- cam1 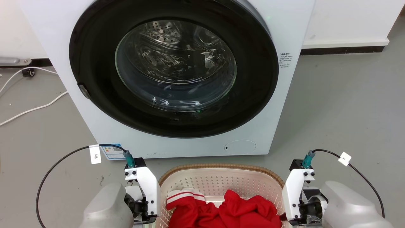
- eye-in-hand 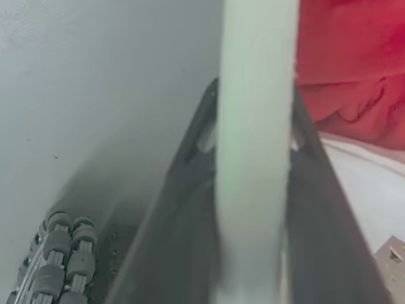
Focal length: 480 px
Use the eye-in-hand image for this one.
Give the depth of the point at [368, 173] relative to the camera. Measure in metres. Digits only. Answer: 0.218
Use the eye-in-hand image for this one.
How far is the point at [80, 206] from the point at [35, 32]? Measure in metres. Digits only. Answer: 0.165
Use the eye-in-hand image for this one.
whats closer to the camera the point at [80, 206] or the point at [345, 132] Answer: point at [345, 132]
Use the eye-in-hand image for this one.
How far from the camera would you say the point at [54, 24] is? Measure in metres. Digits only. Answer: 0.405
